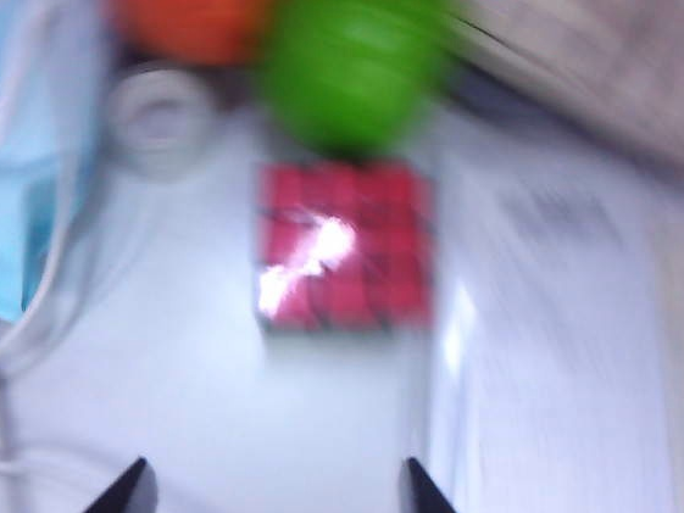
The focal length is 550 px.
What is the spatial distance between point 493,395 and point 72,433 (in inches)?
6.71

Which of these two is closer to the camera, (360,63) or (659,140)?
(360,63)

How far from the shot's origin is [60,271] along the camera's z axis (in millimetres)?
237

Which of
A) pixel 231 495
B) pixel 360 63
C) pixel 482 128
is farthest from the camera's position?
pixel 482 128

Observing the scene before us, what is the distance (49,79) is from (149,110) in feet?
0.14

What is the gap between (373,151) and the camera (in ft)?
0.70

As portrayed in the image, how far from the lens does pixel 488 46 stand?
0.796ft

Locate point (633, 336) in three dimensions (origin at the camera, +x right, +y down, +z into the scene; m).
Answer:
(0.121, 0.033, 0.235)

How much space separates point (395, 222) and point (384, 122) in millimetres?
41

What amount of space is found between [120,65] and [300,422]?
17.1cm

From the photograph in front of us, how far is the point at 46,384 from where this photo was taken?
227 millimetres

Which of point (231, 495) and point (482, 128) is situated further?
point (482, 128)

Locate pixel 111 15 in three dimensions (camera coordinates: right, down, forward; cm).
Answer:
(-9.2, -9.7, 22.1)

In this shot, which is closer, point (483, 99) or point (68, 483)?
point (68, 483)

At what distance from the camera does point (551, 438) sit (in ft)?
0.73

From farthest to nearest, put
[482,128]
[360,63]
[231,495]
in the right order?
[482,128] > [231,495] > [360,63]

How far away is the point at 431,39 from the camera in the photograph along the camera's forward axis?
7.86 inches

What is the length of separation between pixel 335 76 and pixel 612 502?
7.55 inches

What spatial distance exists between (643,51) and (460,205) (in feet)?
0.32

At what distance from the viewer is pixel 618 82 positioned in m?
0.24

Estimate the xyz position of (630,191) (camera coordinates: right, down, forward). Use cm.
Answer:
(12.9, -2.9, 25.2)

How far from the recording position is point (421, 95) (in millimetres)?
209

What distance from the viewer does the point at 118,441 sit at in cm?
22.3
